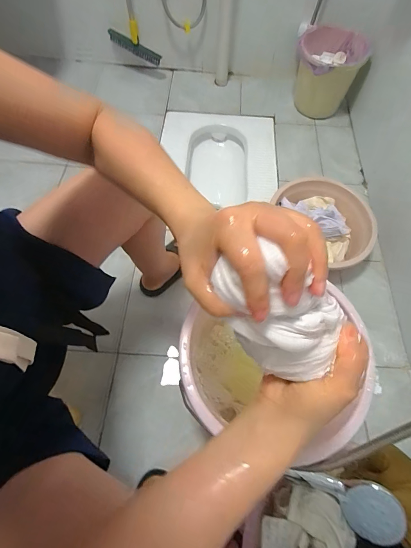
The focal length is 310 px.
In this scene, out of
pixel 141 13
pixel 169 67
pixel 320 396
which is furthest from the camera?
pixel 169 67

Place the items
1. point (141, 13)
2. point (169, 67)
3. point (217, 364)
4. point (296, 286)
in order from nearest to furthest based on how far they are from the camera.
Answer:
1. point (296, 286)
2. point (217, 364)
3. point (141, 13)
4. point (169, 67)

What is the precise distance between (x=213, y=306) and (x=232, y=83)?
1.30 m

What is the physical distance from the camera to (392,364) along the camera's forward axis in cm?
80.4

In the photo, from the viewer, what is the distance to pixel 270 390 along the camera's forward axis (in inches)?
11.13

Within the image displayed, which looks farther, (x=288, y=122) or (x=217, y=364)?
(x=288, y=122)

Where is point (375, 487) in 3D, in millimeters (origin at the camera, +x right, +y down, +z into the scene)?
(289, 356, 550)

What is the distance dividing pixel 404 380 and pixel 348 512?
1.194ft

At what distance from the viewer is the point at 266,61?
1179mm

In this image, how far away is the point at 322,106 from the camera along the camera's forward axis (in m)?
1.16

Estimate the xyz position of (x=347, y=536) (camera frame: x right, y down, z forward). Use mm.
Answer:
(237, 428, 548)

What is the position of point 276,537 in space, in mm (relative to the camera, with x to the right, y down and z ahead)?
(124, 444, 573)

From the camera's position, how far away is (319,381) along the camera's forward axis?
0.836 ft

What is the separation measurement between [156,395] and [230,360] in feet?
0.94

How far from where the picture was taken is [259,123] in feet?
3.86

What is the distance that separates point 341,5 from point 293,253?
1.37m

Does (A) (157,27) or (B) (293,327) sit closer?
(B) (293,327)

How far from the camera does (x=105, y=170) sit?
33.0cm

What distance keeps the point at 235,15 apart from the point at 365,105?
0.63 meters

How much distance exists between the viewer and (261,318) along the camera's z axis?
212 millimetres

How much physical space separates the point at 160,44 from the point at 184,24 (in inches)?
7.22

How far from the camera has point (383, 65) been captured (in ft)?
3.42

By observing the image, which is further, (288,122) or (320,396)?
(288,122)
